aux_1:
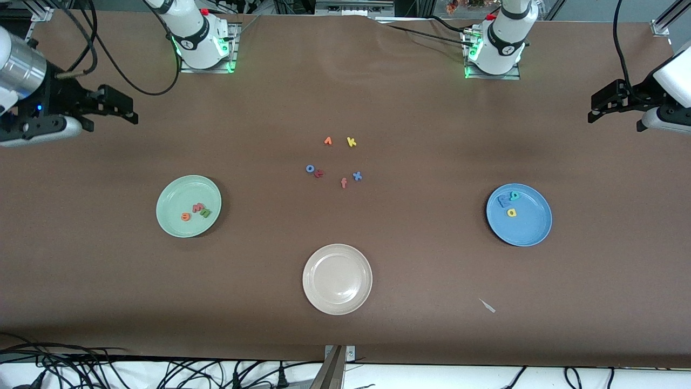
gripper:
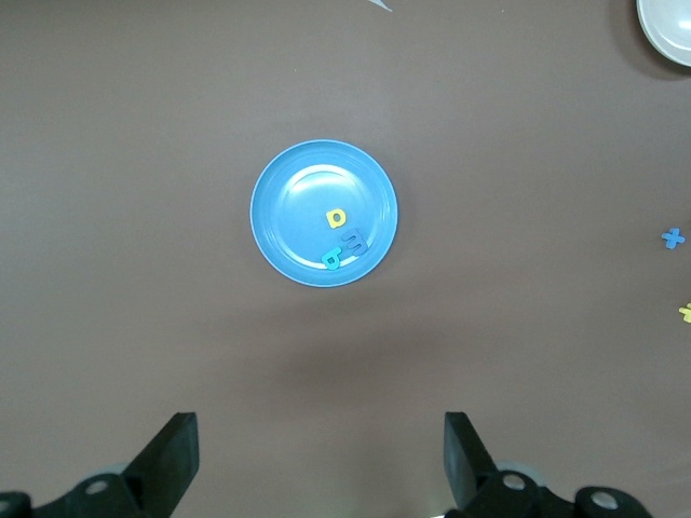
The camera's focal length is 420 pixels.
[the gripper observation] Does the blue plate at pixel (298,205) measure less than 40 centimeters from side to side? yes
